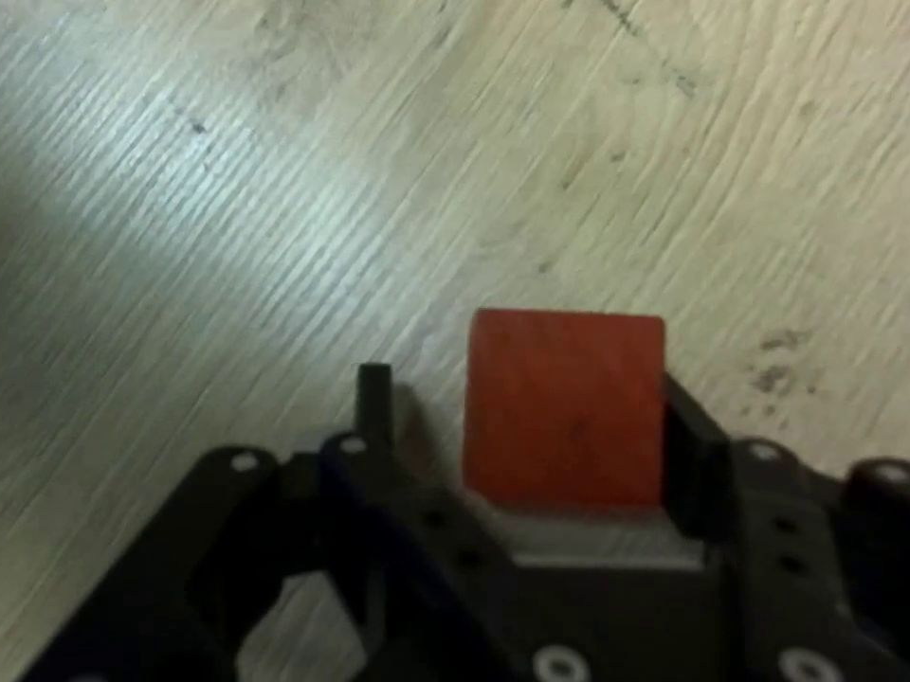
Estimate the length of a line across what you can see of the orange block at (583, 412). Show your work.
Real size ≈ 4.0 cm
Endpoints: (466, 408), (663, 416)
Size in pixels = √((663 − 466)² + (416 − 408)²) = 197 px
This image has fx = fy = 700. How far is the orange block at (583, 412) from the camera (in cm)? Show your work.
Distance from the camera = focal length × real size ÷ size in pixels = 700 × 4.0 ÷ 197 = 14.2 cm
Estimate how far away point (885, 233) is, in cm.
18.6
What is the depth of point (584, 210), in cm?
19.5
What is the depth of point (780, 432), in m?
0.185
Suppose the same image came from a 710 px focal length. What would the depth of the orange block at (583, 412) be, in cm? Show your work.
Distance from the camera = focal length × real size ÷ size in pixels = 710 × 4.0 ÷ 197 = 14.4 cm
